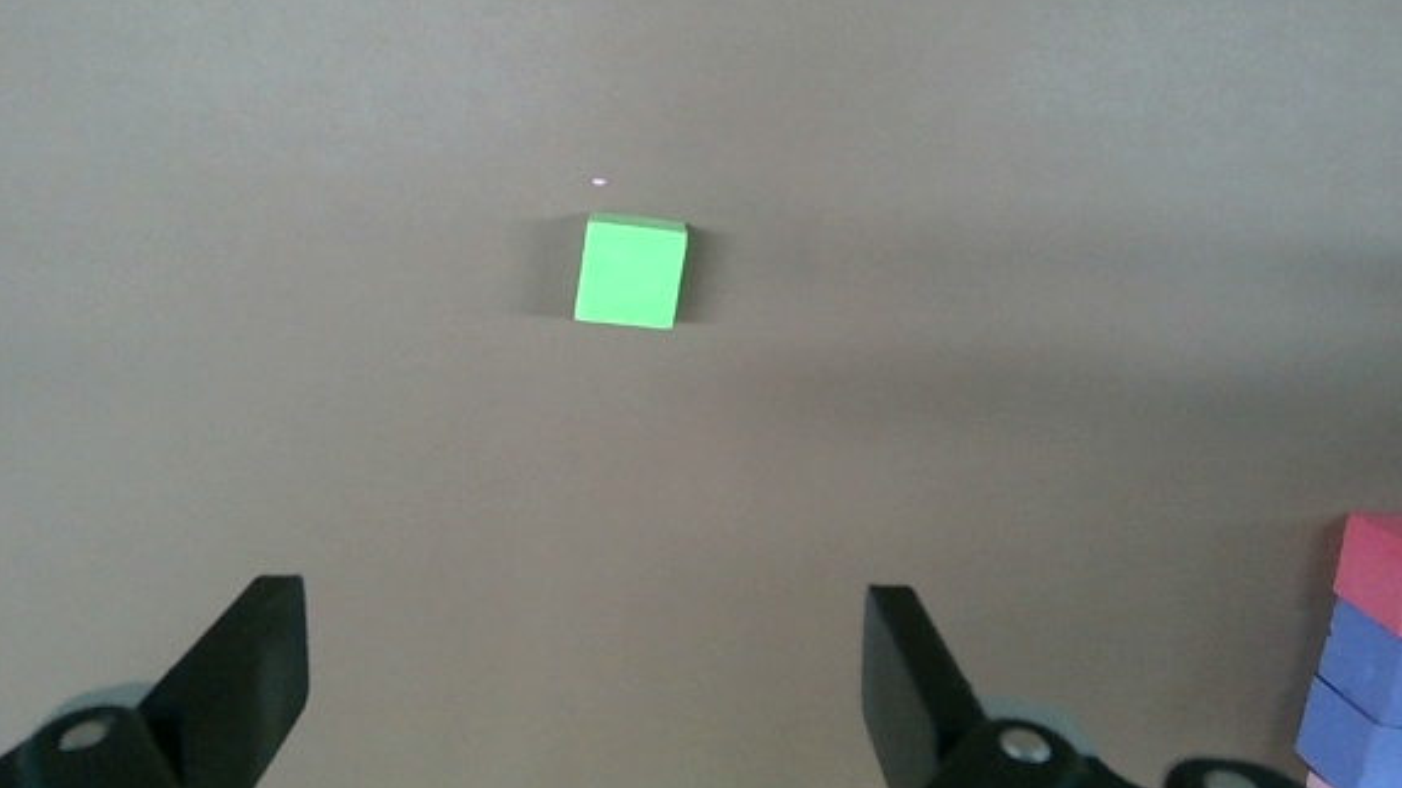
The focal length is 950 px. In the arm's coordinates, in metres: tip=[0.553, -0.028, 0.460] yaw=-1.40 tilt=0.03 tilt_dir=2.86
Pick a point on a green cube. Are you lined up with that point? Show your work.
Green cube: at (630, 277)
Spot straight below the gripper: (639, 299)
Gap right in the picture ≈ -0.006 m
Gap up in the picture ≈ 0.013 m
Picture right, in the arm's axes = (cos(yaw), sin(yaw)) = (cos(-1.40), sin(-1.40)) = (0.170, -0.985)
Picture up, in the arm's axes = (-sin(yaw), cos(yaw)) = (0.985, 0.170)
Move = gap right * picture right + gap up * picture up = -0.006 * (0.170, -0.985) + 0.013 * (0.985, 0.170) = (0.012, 0.008) m
New position = tip + move = (0.553, -0.028) + (0.012, 0.008) = (0.565, -0.020) m
Length of the move = sqrt(0.012^2 + 0.008^2) = 0.014 m
Lined up (within 0.02 m)? 0.014 < 0.02, so yes
